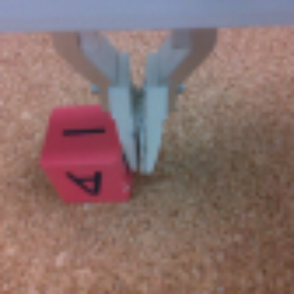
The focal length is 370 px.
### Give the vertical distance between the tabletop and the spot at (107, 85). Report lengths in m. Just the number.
0.030

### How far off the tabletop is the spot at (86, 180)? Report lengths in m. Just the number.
0.022

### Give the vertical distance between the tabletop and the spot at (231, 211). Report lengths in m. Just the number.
0.000

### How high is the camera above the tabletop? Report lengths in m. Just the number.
0.160

